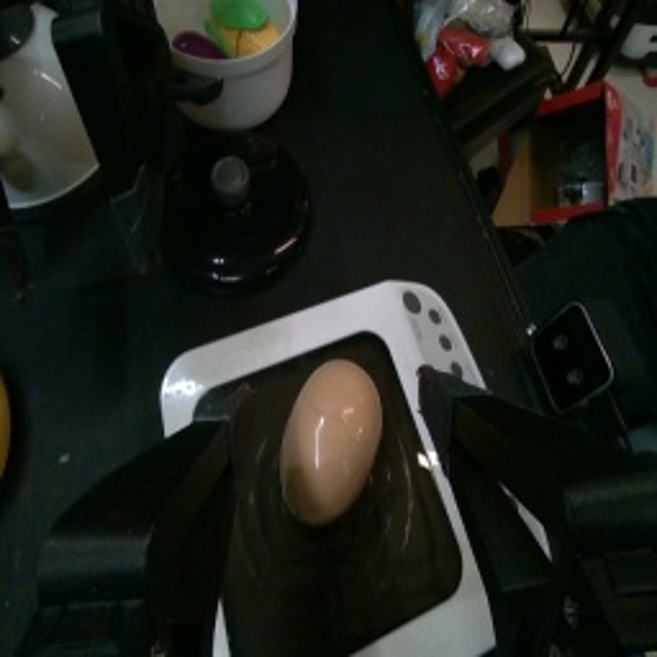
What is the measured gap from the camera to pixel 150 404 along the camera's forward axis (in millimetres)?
266

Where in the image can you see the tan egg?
(334, 437)

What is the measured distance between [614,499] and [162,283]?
0.29 metres

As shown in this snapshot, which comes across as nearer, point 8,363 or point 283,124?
point 8,363

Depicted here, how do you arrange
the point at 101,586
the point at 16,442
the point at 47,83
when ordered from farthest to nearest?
the point at 47,83, the point at 16,442, the point at 101,586

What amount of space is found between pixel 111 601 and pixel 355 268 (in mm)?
260

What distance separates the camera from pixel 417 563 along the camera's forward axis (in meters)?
0.22

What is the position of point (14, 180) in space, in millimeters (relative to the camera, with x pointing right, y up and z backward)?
(-241, 86, -304)

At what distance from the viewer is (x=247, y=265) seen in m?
0.29

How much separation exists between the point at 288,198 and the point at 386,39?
198 millimetres

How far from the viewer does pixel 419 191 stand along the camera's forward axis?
0.34 m

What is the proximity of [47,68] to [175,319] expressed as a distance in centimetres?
22.6

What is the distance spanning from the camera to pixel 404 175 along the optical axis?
0.35 meters

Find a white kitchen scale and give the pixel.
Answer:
(427, 329)

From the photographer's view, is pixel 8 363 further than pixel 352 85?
No

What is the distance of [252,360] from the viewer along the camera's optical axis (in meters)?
0.27

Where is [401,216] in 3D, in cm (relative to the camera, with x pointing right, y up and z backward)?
(5.9, 7.1, -33.2)

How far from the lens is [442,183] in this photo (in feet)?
1.14

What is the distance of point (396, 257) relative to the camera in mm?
318
